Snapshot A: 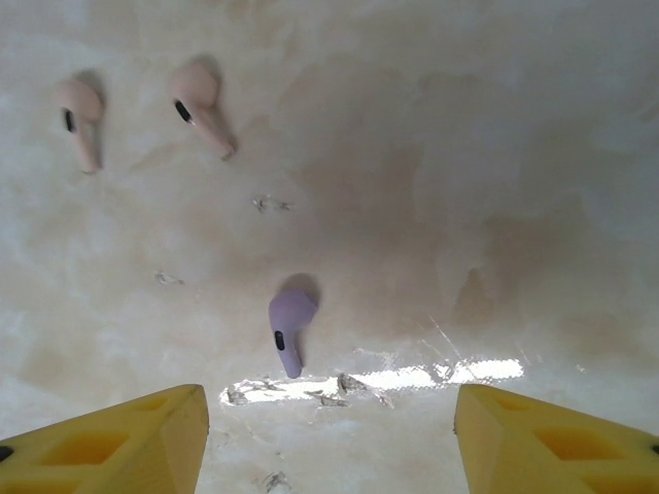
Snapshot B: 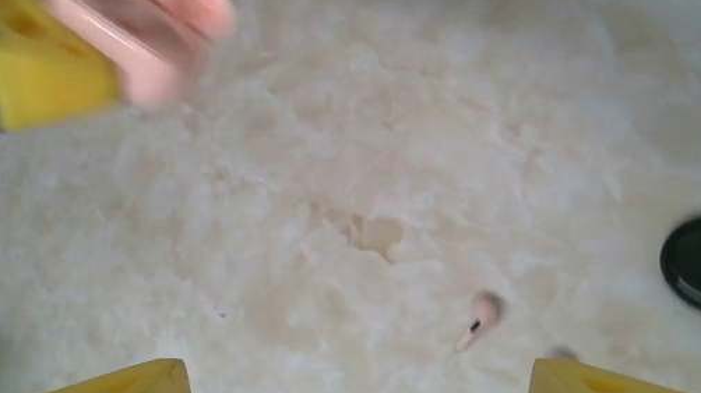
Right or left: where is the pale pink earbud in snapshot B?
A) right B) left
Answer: A
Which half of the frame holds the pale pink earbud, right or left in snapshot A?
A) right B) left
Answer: B
